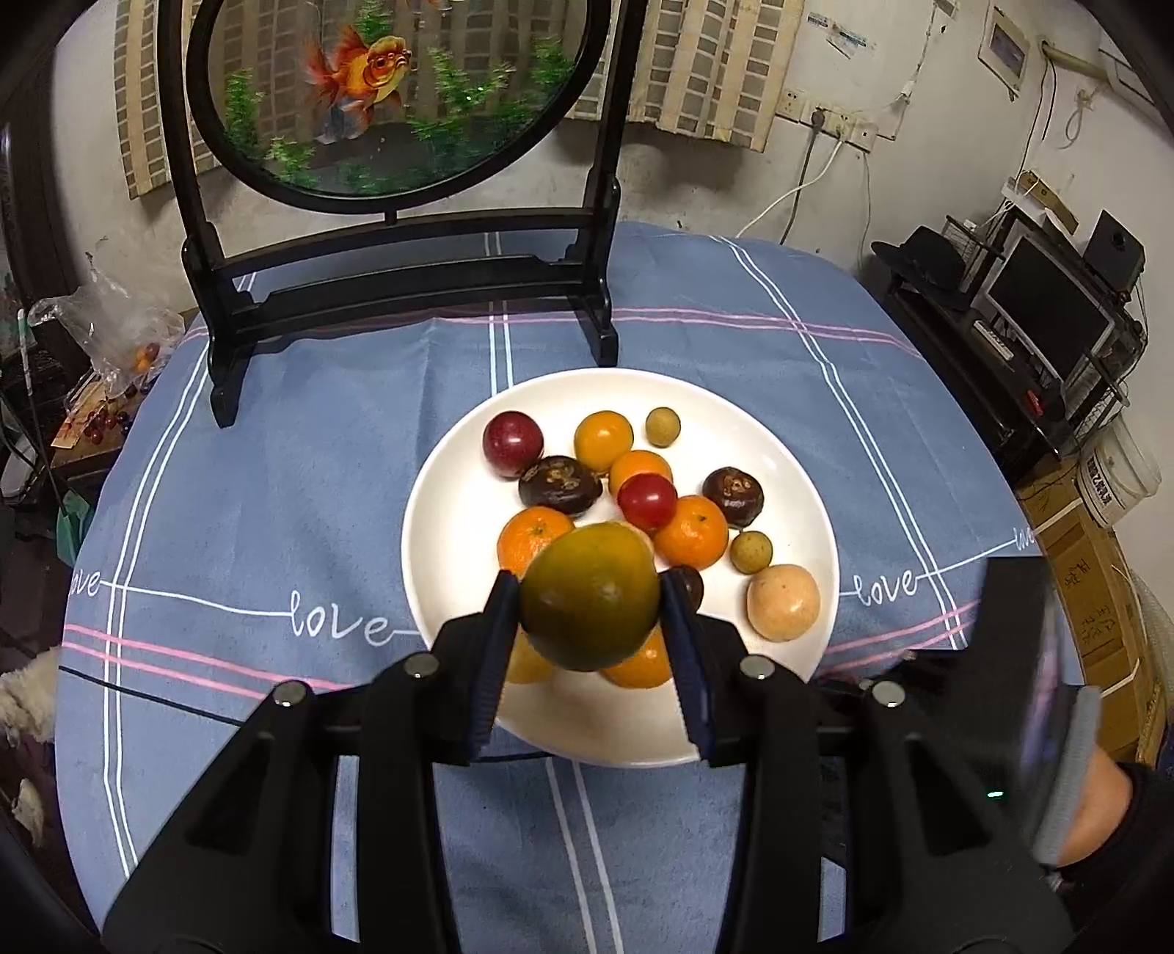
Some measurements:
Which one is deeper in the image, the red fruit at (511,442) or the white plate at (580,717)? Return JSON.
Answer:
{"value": "red fruit"}
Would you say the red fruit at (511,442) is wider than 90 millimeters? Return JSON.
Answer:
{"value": false}
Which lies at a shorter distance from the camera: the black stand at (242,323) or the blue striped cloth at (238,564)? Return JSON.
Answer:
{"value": "blue striped cloth"}
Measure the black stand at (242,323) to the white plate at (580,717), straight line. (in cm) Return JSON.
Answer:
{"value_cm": 40.4}
